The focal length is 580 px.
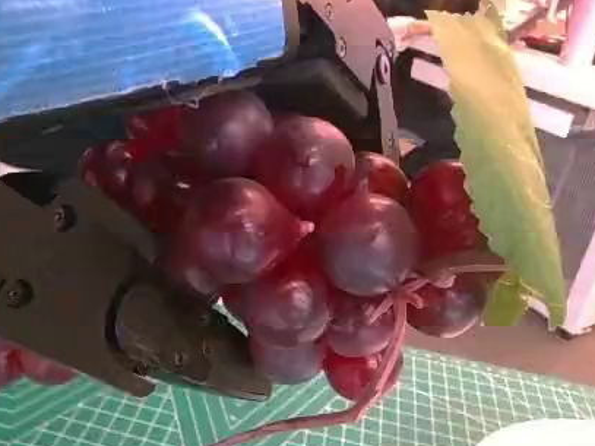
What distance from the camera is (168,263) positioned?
97mm

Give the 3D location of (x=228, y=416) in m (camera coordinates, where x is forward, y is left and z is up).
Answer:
(0.315, 0.037, -0.104)

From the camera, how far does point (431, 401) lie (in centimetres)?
35.5

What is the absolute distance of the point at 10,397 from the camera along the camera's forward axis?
0.30 metres

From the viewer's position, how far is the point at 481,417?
0.35 m

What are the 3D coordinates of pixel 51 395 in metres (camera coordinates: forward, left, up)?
(0.305, 0.130, -0.091)

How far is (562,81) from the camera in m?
1.56

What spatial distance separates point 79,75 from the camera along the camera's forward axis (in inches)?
2.42

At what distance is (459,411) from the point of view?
352mm

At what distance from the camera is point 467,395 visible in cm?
36.5

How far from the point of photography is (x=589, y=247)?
194.1cm

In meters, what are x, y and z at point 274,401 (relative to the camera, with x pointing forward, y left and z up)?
(0.331, 0.013, -0.101)
